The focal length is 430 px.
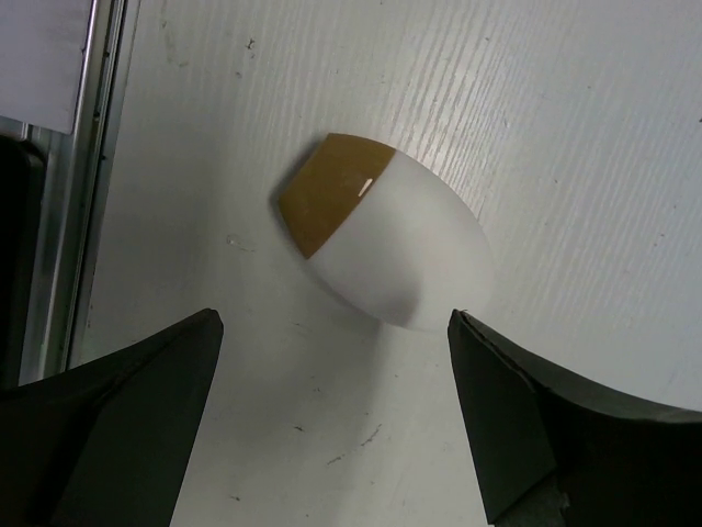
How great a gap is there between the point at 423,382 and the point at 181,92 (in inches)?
6.59

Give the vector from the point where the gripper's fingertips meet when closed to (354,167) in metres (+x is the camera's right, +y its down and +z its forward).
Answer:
(0.008, -0.055, 0.011)

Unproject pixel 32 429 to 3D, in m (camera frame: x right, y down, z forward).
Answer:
(-0.047, 0.023, 0.062)

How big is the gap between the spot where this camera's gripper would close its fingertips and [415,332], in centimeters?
6.6

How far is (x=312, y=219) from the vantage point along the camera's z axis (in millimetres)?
163

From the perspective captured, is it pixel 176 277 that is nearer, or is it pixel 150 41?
pixel 150 41

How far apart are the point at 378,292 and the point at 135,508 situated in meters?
0.111

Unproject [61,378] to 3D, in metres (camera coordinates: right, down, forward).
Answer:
(-0.058, 0.022, 0.086)

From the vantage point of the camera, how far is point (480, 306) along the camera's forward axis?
20.0 centimetres

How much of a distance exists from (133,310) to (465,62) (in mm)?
177

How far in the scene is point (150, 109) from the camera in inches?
6.66

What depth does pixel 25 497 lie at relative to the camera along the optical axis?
64 mm

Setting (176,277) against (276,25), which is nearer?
(276,25)

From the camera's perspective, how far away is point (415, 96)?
17.6cm

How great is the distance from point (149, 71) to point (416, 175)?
0.366ft

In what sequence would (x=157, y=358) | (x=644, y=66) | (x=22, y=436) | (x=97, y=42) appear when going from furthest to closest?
(x=644, y=66) → (x=97, y=42) → (x=157, y=358) → (x=22, y=436)

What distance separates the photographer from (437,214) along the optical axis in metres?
0.172

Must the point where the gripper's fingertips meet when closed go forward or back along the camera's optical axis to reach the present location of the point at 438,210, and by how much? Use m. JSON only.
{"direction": "forward", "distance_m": 0.023}

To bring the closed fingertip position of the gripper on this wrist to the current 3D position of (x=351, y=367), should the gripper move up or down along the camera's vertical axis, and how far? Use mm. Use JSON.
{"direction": "down", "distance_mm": 30}

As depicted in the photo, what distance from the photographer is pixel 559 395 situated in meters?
0.077

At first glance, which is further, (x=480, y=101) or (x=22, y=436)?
(x=480, y=101)

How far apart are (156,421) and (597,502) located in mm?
91

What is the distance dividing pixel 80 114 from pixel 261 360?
126 mm

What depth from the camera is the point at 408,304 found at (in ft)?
0.596

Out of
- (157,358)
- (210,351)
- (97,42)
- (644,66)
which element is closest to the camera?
(157,358)

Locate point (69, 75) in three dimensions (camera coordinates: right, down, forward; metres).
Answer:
(-0.107, -0.074, 0.161)

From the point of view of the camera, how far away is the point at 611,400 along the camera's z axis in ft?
0.243
